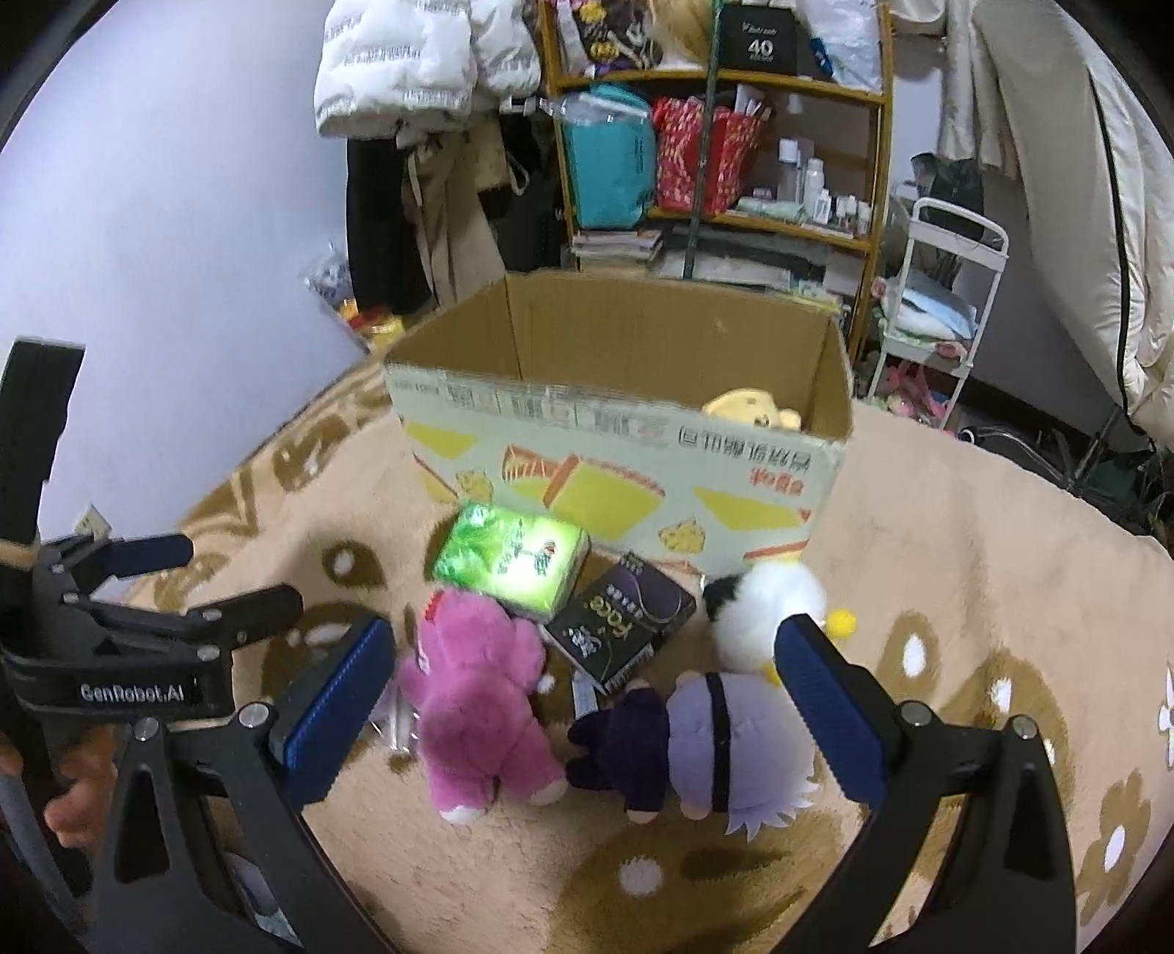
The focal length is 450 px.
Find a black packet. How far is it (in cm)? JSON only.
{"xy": [613, 624], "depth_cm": 21.2}
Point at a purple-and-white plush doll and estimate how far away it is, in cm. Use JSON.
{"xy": [731, 743], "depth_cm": 14.8}
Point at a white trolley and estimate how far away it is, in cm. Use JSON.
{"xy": [927, 233], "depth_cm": 48.5}
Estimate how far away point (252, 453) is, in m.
0.990
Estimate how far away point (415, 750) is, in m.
0.197
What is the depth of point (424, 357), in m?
0.264
